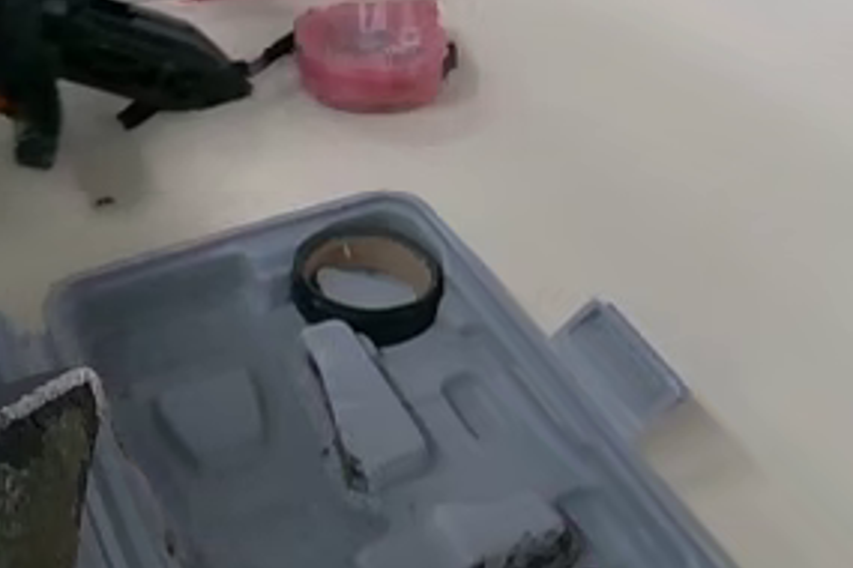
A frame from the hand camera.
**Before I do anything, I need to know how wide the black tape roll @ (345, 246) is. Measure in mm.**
45

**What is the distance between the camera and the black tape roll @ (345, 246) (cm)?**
35.9

